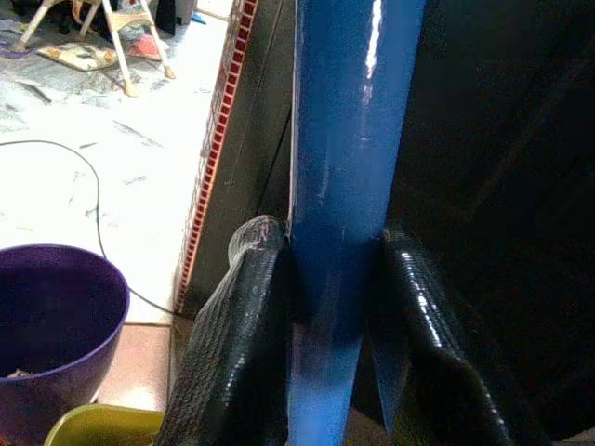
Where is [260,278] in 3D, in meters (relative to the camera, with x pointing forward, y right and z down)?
(0.070, -0.007, 0.011)

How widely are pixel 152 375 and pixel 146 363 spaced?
0.036 metres

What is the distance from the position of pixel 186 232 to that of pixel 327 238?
0.965 m

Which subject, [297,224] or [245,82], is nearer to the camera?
[297,224]

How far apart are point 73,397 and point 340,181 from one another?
0.756 m

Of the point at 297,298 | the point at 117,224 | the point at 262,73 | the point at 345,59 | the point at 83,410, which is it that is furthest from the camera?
the point at 117,224

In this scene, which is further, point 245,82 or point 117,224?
point 117,224

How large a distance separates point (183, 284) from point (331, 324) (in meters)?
0.960

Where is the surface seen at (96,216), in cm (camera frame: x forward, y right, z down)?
(124.7, -67.1, -0.8)

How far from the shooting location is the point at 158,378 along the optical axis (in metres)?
0.895

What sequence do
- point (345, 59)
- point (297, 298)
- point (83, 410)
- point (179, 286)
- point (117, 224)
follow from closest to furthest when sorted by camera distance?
point (345, 59) < point (297, 298) < point (83, 410) < point (179, 286) < point (117, 224)

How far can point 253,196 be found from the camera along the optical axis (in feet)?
2.779

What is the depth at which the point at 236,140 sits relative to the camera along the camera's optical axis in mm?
767

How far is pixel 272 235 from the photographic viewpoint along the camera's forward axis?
0.275ft

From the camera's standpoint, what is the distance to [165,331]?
1.002 m

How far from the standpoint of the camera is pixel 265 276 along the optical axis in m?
0.071

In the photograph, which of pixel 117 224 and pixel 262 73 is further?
pixel 117 224

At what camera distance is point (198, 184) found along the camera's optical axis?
0.863 meters

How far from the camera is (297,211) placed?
0.262ft

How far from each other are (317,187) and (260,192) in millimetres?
774

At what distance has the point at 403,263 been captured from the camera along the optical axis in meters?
0.073

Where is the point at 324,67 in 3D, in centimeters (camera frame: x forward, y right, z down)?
(6.7, 0.5, -2.7)

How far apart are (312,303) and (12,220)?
134.2cm
